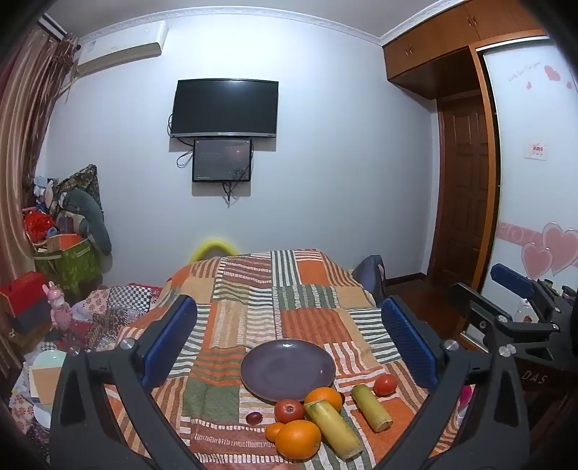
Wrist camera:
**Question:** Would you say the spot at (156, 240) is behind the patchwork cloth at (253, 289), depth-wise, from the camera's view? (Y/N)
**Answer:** Y.

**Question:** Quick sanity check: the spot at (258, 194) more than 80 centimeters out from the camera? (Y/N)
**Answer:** Y.

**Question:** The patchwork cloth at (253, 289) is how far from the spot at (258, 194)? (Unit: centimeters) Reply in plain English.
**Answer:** The distance separating the spot at (258, 194) and the patchwork cloth at (253, 289) is roughly 94.0 centimeters.

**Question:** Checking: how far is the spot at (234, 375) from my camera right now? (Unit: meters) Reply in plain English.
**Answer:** From the lens, the spot at (234, 375) is about 0.373 meters away.

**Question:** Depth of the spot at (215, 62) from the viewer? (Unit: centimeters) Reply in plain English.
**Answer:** Seen from the camera, the spot at (215, 62) lies at a depth of 121.4 centimeters.

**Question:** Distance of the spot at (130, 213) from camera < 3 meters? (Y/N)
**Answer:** Y.

